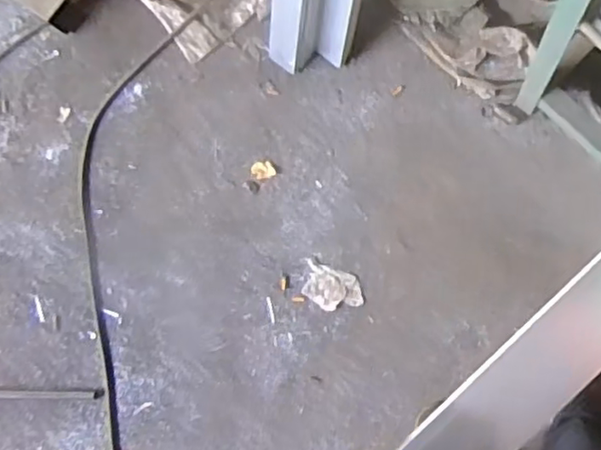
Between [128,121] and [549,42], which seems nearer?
[549,42]

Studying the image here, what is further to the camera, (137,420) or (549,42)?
(137,420)

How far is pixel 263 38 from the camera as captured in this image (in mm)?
1448

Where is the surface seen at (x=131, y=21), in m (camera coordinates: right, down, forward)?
(-0.377, -0.464, 1.487)

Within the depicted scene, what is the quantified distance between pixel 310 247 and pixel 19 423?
756 mm

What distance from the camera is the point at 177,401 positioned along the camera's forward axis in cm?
143.1

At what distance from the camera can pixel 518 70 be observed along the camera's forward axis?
4.272ft

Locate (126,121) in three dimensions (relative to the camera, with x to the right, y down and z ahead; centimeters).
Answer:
(-38.4, -23.5, 147.8)

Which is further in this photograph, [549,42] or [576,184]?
[576,184]

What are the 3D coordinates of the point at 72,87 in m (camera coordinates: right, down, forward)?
(-0.506, -0.313, 1.498)

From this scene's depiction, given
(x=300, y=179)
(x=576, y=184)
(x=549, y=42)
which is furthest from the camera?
(x=300, y=179)

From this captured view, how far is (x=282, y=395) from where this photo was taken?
54.33 inches

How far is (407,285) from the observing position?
4.415 feet

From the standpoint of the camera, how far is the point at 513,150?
131.9 cm

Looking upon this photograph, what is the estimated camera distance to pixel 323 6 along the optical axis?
1.278 meters

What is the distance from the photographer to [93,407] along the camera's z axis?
4.760ft

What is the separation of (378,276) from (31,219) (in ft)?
2.580

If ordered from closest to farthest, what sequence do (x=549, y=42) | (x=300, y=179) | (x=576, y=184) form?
(x=549, y=42)
(x=576, y=184)
(x=300, y=179)

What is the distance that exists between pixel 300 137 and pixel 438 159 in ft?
1.018

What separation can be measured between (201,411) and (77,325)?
33.6cm

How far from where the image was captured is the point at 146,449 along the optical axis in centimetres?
142.4

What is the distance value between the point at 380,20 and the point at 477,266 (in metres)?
0.579

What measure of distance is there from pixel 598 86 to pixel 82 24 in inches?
45.77
